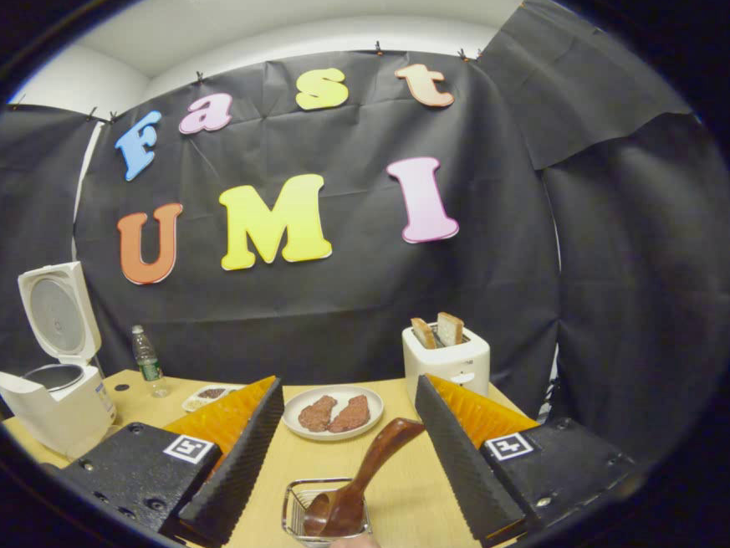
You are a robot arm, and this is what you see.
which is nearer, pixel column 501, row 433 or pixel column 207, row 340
pixel column 501, row 433
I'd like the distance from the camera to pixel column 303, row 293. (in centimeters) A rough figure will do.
76 cm
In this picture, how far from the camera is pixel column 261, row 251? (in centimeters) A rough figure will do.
77 cm
